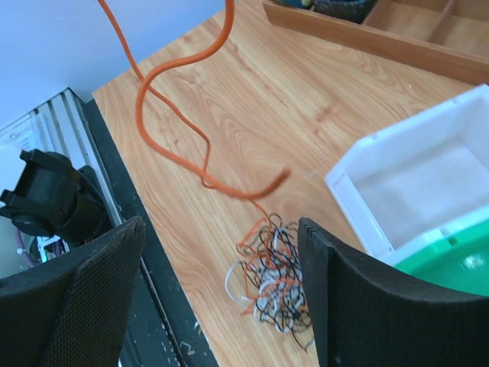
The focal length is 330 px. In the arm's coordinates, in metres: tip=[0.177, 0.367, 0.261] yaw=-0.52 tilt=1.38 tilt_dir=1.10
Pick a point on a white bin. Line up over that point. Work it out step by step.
White bin: pixel (462, 161)
Going straight down, the gripper lands at: (284, 309)
Gap right in the image: about 0.217 m
Gap up in the image: about 0.152 m
Image right, in the arm's axes = (cos(yaw), sin(yaw)) = (cos(-0.52), sin(-0.52)) = (0.868, -0.497)
Image up, in the arm's axes = (-sin(yaw), cos(yaw)) = (0.497, 0.868)
Move = gap right * image right + gap up * image up = 0.217 * (0.868, -0.497) + 0.152 * (0.497, 0.868) = (0.264, 0.024) m
New position = tip + move = (0.177, 0.367) + (0.264, 0.024) = (0.441, 0.391) m
Length of the move = sqrt(0.264^2 + 0.024^2) = 0.265 m
Lined up before the move (within 0.02 m)? 0.265 >= 0.02, so no
